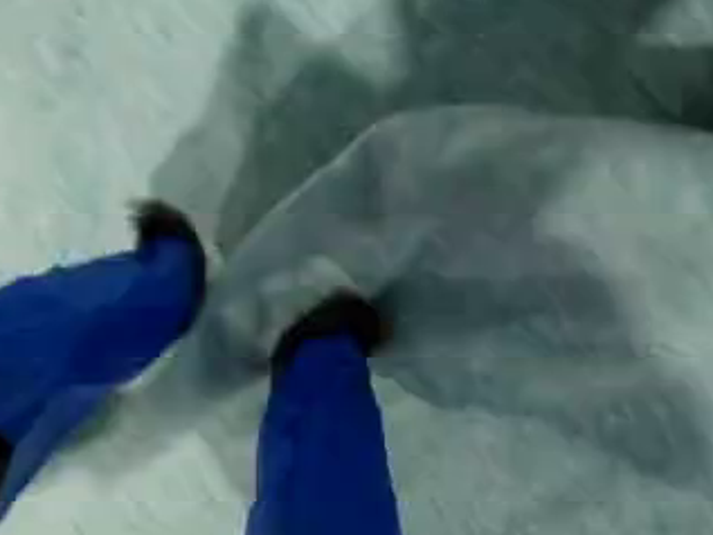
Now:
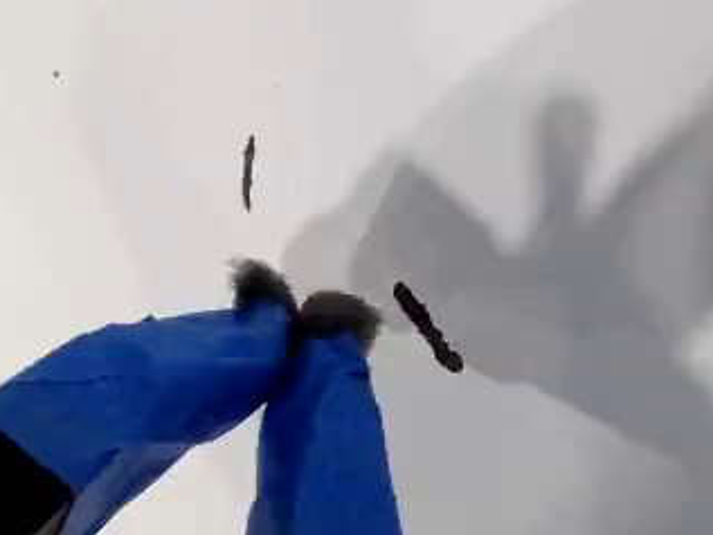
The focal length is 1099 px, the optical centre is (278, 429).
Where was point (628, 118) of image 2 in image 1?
out of view
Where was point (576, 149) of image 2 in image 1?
out of view
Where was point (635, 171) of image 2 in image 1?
out of view
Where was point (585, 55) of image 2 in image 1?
out of view
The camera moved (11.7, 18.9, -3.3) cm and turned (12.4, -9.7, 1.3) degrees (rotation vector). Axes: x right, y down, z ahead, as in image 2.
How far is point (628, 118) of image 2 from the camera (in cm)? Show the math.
Match in image 1: out of view, so can't triangulate
Depth by eye ≈ 14.5 cm
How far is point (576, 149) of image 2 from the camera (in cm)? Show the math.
Match in image 1: out of view, so can't triangulate
Depth by eye ≈ 15.1 cm
